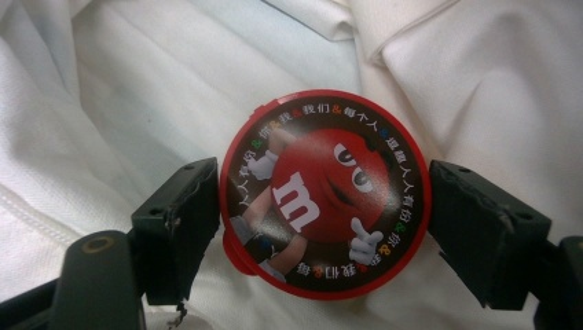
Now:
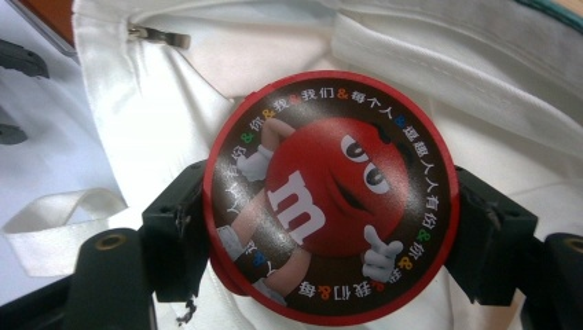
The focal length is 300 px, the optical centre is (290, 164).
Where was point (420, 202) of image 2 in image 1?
moved
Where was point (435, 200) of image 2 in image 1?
moved
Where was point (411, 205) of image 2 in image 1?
moved
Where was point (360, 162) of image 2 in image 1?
moved
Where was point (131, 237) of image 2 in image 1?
on the gripper
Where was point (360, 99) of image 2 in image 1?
moved
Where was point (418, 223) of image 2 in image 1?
moved
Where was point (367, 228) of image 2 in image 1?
moved
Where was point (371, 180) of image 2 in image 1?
moved
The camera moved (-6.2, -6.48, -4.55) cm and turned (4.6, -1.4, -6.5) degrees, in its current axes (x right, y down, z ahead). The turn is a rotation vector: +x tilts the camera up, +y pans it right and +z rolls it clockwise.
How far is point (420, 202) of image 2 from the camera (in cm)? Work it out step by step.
Same point in image 1: it moved, so can't triangulate
Depth by eye: about 7.9 cm
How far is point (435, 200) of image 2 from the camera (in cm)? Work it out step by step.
Same point in image 1: it moved, so can't triangulate
Depth by eye: about 7.9 cm
